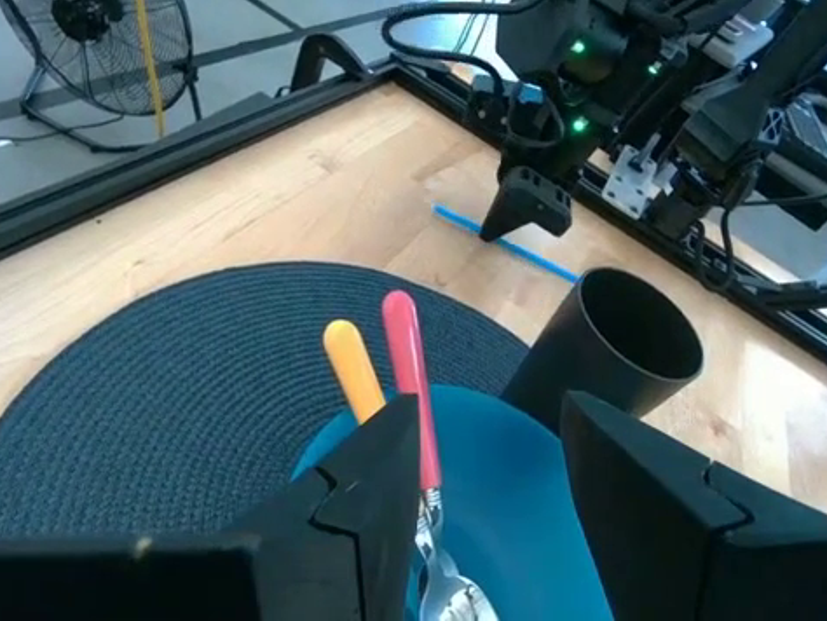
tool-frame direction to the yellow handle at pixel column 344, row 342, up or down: down
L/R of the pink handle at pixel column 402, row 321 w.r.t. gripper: left
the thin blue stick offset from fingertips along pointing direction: 0.434 meters
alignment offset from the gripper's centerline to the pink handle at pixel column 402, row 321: 0.027 meters left, 0.041 meters down
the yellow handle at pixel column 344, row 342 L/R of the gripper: left
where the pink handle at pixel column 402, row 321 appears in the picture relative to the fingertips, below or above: above
